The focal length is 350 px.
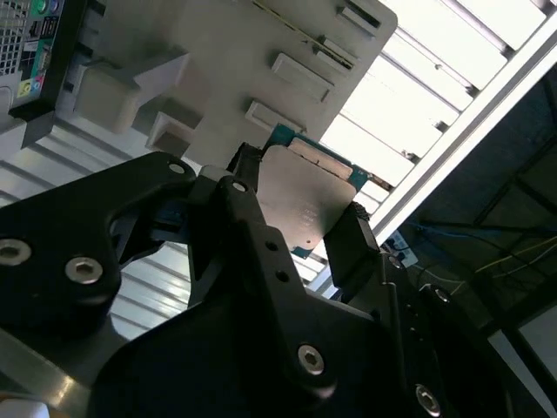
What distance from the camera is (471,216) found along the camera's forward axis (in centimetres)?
129.4

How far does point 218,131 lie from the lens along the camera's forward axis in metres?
0.335

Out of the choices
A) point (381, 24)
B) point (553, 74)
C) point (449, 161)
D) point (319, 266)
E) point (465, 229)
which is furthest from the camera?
point (465, 229)

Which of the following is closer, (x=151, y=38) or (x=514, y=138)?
(x=151, y=38)

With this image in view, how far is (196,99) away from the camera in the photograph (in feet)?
1.050

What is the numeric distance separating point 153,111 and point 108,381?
0.313 meters

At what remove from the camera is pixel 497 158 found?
118.5cm

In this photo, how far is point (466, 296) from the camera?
1.489 m

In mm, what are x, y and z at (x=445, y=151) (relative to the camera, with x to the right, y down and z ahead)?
(169, -56, 345)

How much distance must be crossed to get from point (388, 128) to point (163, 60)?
213 mm

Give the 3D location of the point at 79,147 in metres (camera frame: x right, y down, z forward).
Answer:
(-0.205, -0.061, 0.355)

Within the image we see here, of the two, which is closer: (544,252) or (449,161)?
(449,161)

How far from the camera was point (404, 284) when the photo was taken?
0.108 metres

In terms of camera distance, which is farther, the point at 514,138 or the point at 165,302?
the point at 514,138

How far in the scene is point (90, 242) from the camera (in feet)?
0.227

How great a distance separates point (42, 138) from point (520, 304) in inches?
71.58

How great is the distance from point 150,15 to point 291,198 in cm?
23.8

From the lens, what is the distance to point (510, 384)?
8.7cm

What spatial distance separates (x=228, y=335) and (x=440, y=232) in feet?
4.429

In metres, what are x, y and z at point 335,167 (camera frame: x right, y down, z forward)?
(0.024, -0.016, 0.143)

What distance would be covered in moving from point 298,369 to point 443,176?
1.142ft

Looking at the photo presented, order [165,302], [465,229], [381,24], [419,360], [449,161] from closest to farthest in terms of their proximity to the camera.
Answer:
[419,360], [381,24], [449,161], [165,302], [465,229]

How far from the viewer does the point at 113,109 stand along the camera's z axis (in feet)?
0.617
